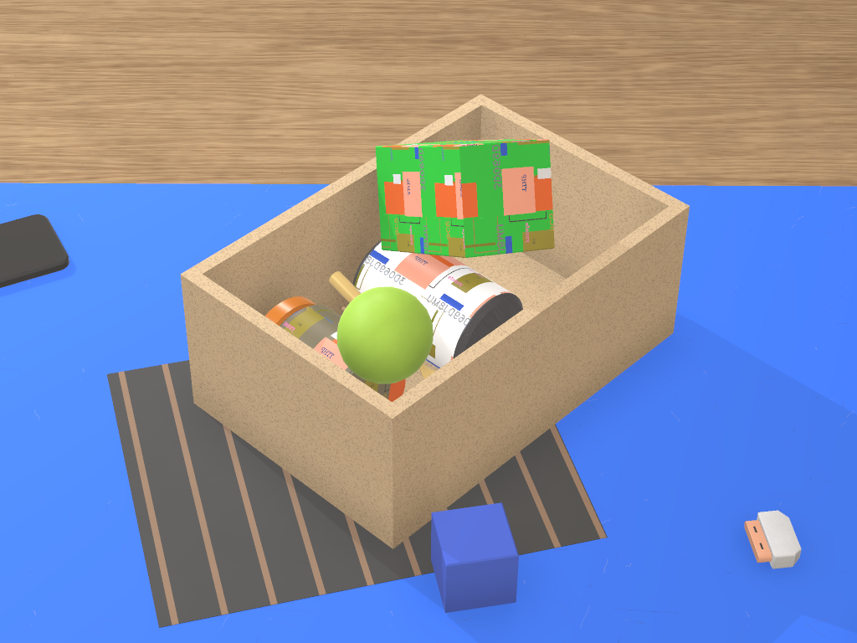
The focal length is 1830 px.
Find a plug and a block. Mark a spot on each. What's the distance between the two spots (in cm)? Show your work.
Plug: at (773, 539), depth ~ 120.4 cm
Block: at (474, 558), depth ~ 114.4 cm
Offset across the image ~ 19.8 cm
Depth offset = 120.4 - 114.4 = 6.0 cm
Straight-line distance = sqrt(offset across the image**2 + depth offset**2) = sqrt(19.8**2 + 6.0**2) = 20.7 cm
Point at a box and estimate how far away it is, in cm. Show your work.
Location: (465, 197)
Edges: (462, 140), (468, 257)
Span in the image = sqrt((468 - 462)**2 + (257 - 140)**2) = 117 px
Real span ~ 7.8 cm
Distance = focal length * real span / span in the image = 1830 * 7.8 / 117 = 122.0 cm
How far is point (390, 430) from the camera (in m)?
1.140
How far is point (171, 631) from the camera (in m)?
1.158
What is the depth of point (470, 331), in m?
1.277
